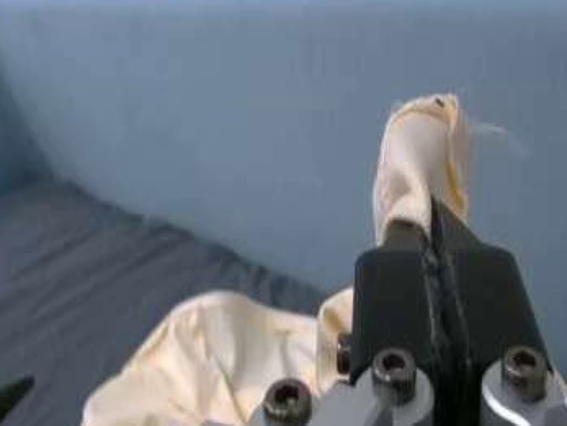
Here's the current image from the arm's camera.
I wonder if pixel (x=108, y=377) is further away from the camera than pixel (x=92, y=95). no
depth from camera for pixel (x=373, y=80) ~684 millimetres
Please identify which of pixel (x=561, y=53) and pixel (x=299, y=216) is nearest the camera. pixel (x=561, y=53)
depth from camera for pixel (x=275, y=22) ~768 millimetres
